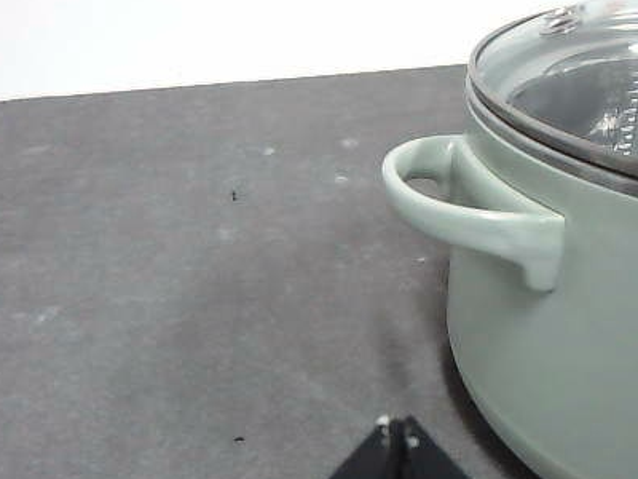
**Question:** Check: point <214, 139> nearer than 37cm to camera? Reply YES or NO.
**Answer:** NO

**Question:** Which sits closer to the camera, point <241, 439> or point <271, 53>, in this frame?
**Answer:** Comparing how far point <241, 439> and point <271, 53> are from the camera, the nearer is point <241, 439>.

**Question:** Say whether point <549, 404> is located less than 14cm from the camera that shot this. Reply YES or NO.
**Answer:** NO

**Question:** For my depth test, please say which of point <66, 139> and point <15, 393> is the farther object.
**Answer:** Ranking point <66, 139> and point <15, 393> by depth, the farther comes out as point <66, 139>.

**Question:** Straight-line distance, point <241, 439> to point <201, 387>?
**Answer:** A straight line from point <241, 439> to point <201, 387> would be 4.3cm long.

